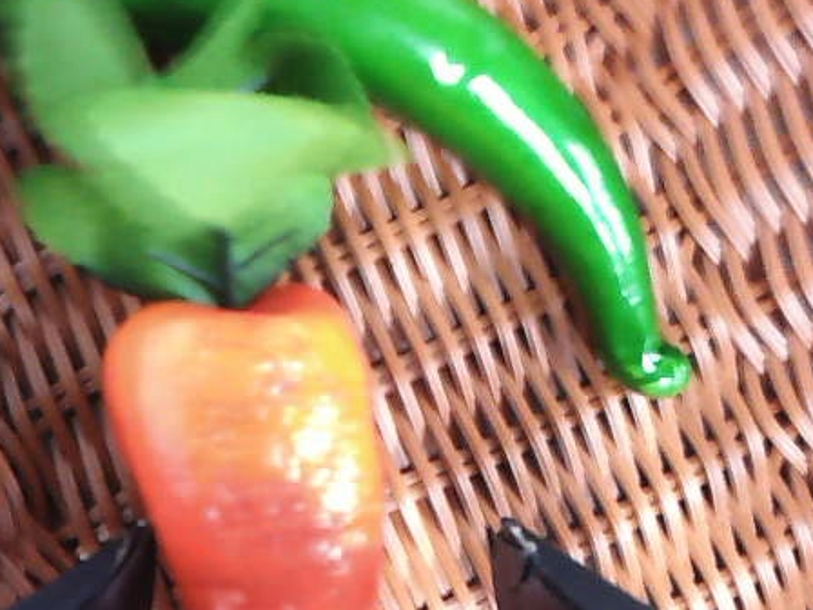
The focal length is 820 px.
If paper is unrolled rightward across the image from beyond both, which of the carrot at (x=258, y=525) or the long green vegetable at (x=494, y=109) vanishes under it second? the long green vegetable
Would a hand coming straight in from the right edge of the frame pass the carrot at (x=258, y=525)'s horizontal position before reaching the long green vegetable at (x=494, y=109)'s? no
If pixel rows were numbered from the bottom of the photo upward, which of the long green vegetable at (x=494, y=109) or the carrot at (x=258, y=525) would sit on a lower-numbered row? the carrot
Trimming the image upward from its lower edge, which of the carrot at (x=258, y=525) or the long green vegetable at (x=494, y=109) is the first to be trimmed off? the carrot
